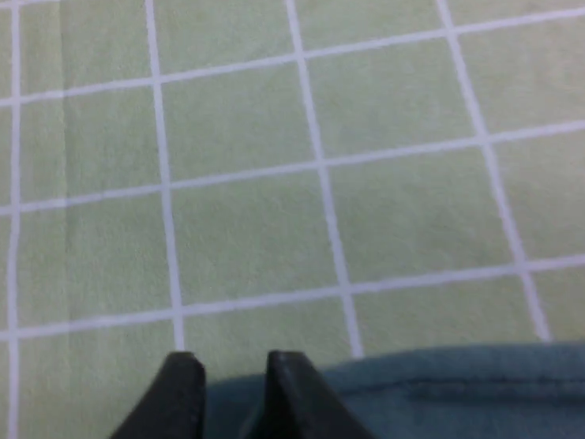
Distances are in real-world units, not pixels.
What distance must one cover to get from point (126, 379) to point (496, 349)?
99 mm

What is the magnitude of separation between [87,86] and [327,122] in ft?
0.267

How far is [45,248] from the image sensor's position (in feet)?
0.696

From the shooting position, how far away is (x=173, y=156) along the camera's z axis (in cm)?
22.3

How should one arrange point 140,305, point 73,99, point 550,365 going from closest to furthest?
point 550,365 → point 140,305 → point 73,99

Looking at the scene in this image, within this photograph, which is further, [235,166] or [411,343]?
[235,166]

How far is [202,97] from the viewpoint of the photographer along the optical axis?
0.759 feet

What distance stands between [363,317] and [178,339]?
0.052 metres

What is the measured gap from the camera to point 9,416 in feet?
0.631

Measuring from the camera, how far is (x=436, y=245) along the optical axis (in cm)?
20.9

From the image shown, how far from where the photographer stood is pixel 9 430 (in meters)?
0.191

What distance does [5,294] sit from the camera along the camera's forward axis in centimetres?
20.7

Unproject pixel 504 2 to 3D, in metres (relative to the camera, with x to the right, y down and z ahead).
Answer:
(0.069, -0.071, 0.242)

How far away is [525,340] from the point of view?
196 millimetres

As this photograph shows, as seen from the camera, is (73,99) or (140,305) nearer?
(140,305)

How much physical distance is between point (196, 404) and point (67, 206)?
0.452 feet

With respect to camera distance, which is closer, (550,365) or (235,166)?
(550,365)

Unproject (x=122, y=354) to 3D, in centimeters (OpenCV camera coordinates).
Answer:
(-4.8, 3.8, 19.8)

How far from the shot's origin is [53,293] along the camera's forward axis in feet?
0.677

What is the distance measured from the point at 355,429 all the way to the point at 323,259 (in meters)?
0.119

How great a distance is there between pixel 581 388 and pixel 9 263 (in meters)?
0.161

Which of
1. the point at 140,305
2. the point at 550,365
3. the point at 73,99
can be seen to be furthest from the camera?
the point at 73,99

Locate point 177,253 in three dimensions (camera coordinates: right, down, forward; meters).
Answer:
(-0.034, 0.010, 0.210)
